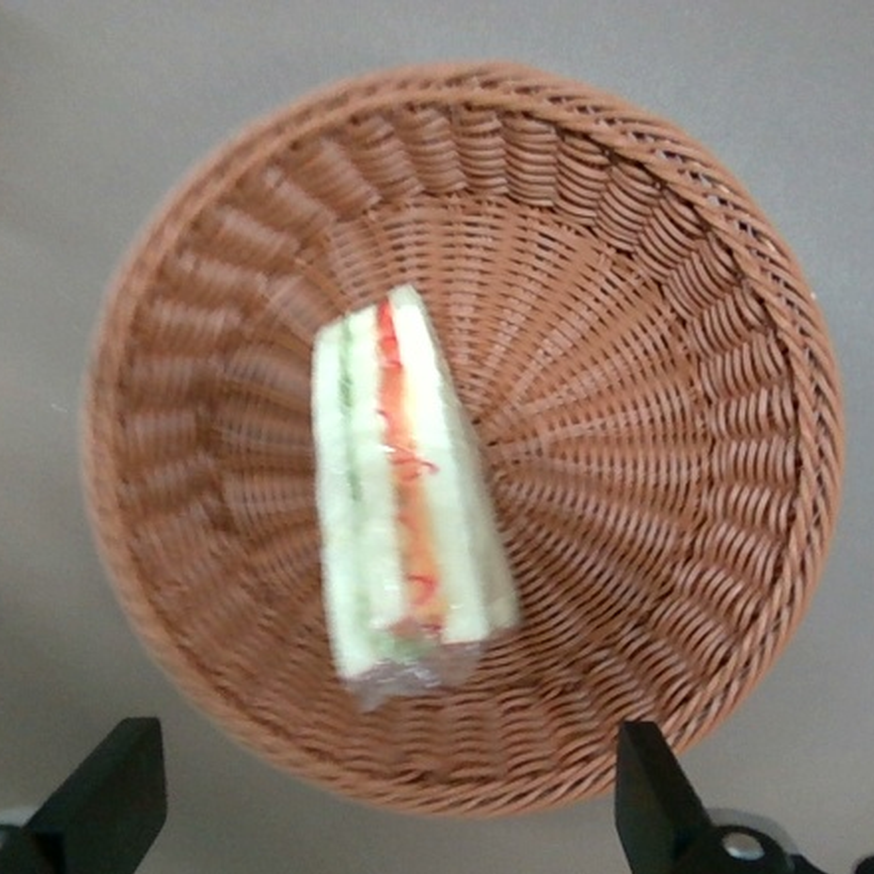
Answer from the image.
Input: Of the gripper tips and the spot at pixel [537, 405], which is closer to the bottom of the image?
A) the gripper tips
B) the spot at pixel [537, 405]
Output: A)
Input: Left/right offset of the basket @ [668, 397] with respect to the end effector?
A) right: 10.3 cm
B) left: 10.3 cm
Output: A)
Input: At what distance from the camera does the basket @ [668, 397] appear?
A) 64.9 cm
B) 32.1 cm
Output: B)
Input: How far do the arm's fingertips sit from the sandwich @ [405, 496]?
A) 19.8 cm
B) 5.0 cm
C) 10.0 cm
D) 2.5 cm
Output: C)
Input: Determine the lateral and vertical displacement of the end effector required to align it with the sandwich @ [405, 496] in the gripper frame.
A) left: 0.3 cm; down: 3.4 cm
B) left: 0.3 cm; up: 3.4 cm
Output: B)
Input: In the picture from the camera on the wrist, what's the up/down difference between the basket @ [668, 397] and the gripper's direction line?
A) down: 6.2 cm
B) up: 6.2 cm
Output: B)
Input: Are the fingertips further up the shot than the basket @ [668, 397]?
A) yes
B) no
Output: B)
